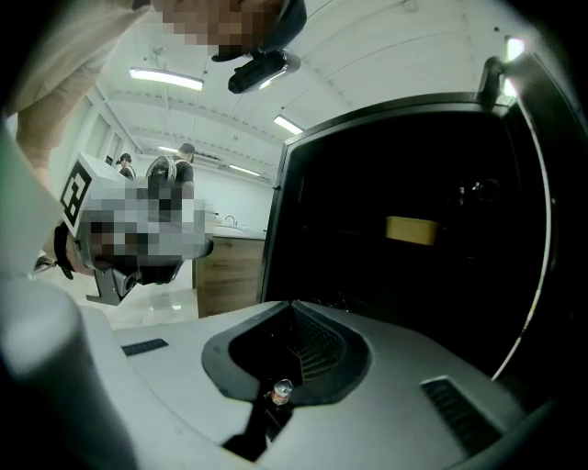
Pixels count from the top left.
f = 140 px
**Question:** how far is it pixel x=263, y=164 to pixel x=233, y=206
Give it in metres.
**Answer:** 2.1 meters

**Question:** what is the distance from camera to pixel x=263, y=164 minus the distance to pixel x=314, y=141
Give it in metres.
**Answer:** 4.8 meters

**Question:** How far do you reckon pixel x=317, y=116 is from pixel x=251, y=186? Give it in metres.
**Answer:** 4.3 meters

**Question:** What is the Euclidean distance between pixel x=314, y=141 and pixel x=220, y=311? Give it in metres.
**Answer:** 1.0 meters

**Question:** From the camera, how far is pixel x=317, y=116? Give it in metres.
**Answer:** 2.1 meters

